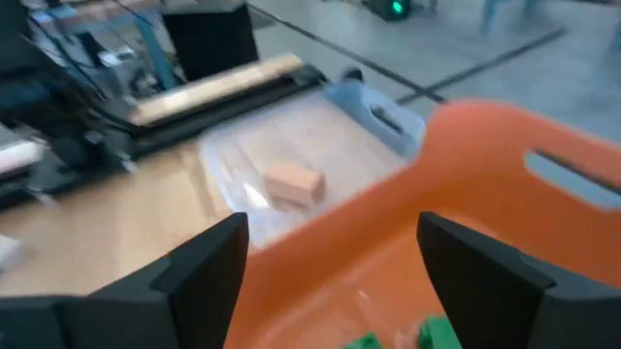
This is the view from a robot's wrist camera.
Exercise: find the lateral displacement from the fingertips to the green block at [437, 333]. (in millimetres) Roughly is fine.
Right 71 mm.

How far must the jaws travel forward to reach the level of the green block at [437, 333]? (in millimetres) Roughly is fine.
Roughly 55 mm.

Does the hand have to go higher or lower in its camera image to point at the green block at [437, 333]?
Down.

